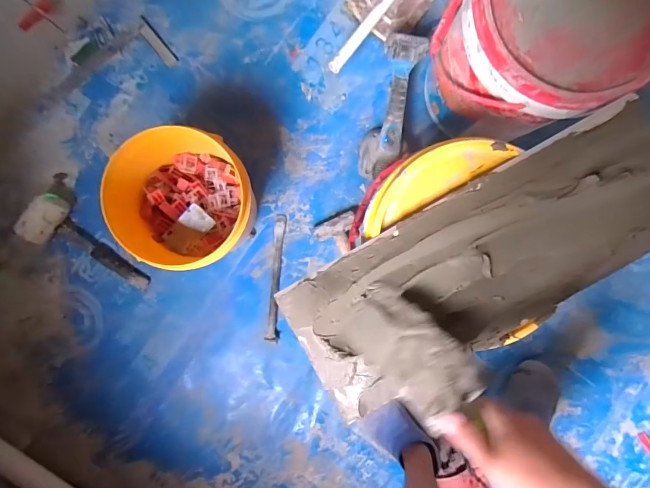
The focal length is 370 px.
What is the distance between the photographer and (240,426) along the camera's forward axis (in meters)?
0.873

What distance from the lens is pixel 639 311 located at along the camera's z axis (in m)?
0.887

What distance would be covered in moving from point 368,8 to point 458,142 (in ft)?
1.554

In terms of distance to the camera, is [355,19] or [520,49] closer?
[520,49]

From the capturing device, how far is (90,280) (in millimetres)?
881

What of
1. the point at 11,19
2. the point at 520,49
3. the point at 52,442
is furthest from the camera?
the point at 52,442

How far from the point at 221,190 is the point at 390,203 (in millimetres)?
401

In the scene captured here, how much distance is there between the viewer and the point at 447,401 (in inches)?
17.39

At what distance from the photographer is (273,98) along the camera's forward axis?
880mm

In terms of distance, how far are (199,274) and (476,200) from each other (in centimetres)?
62.9

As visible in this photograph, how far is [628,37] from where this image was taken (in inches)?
22.17

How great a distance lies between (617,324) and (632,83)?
1.985 ft

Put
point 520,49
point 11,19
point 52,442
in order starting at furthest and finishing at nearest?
1. point 52,442
2. point 11,19
3. point 520,49

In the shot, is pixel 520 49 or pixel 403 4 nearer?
pixel 520 49

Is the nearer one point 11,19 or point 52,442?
point 11,19

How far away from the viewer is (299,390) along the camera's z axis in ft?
2.861

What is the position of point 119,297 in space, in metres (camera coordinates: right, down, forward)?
(-0.479, 0.127, 0.871)

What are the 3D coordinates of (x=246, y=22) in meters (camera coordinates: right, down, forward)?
(-0.183, -0.512, 0.887)

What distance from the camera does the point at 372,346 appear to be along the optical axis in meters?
0.507

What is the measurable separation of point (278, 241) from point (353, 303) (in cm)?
39.4

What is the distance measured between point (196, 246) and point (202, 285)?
141 mm

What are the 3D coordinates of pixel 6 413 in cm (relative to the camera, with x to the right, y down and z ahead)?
(-71.5, 38.0, 83.0)

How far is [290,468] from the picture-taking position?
0.867 m
